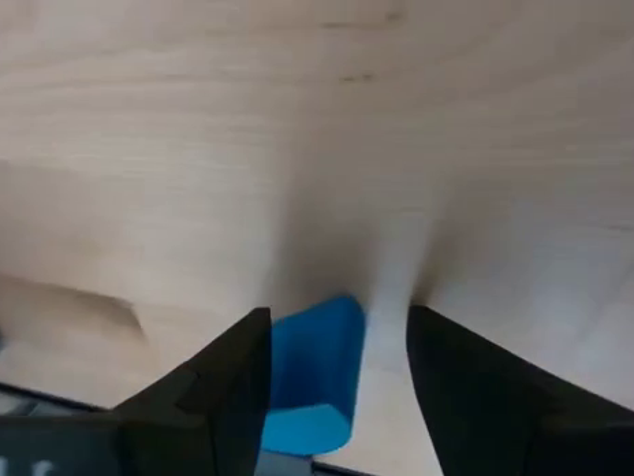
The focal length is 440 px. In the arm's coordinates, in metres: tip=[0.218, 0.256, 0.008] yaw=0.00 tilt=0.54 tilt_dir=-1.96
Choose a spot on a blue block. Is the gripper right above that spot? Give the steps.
Blue block: pixel (313, 363)
Going straight down, the gripper lands at: (336, 322)
Offset right in the picture ≈ -0.004 m
Offset up in the picture ≈ -0.002 m
Picture right, in the arm's axes = (cos(yaw), sin(yaw)) = (cos(0.00), sin(0.00)) = (1.000, 0.000)
Picture up, in the arm's axes = (-sin(yaw), cos(yaw)) = (0.000, 1.000)
Move = offset right × picture right + offset up × picture up = -0.004 × (1.000, 0.000) + (-0.002) × (0.000, 1.000) = (-0.004, -0.002) m
Goal = tip + move = (0.218, 0.256) + (-0.004, -0.002) = (0.214, 0.254) m
Distance to move = √((-0.004)² + (-0.002)²) = 0.004 m
Lined up (within 0.02 m)? 0.004 < 0.02, so yes
